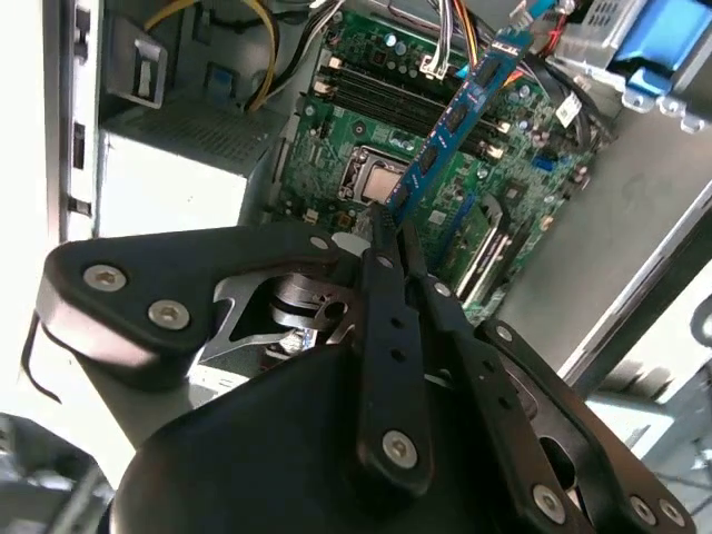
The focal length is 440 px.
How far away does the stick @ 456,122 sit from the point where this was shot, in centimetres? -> The depth is 15.5 cm.
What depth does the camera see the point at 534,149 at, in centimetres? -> I'd say 36.9 cm.
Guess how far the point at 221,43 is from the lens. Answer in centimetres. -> 34.8 cm, roughly.
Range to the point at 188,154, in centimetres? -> I'd estimate 24.6 cm.
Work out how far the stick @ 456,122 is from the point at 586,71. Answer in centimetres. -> It's about 14.8 cm.
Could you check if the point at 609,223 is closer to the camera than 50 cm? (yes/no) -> Yes.
